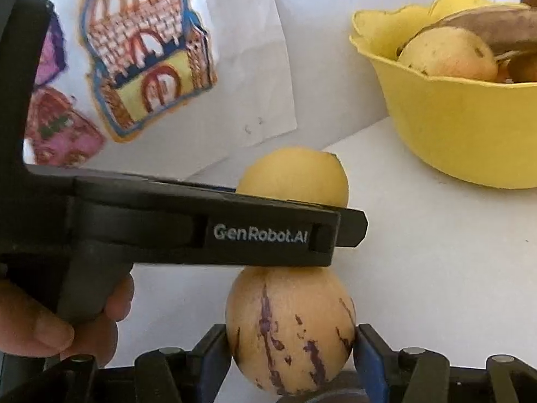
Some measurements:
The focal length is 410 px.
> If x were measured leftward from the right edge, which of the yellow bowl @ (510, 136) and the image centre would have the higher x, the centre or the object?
the centre
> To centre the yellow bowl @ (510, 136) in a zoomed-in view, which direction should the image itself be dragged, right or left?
left
